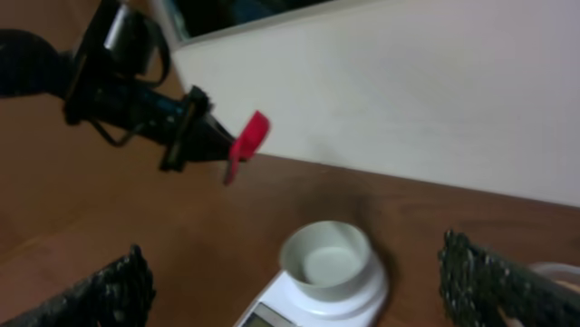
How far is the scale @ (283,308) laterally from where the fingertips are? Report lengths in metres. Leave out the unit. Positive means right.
-0.007

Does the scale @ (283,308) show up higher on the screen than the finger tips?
no

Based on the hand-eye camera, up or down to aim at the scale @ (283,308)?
down

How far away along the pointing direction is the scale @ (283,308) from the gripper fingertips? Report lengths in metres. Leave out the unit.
0.212

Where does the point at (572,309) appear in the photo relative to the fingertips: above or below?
below

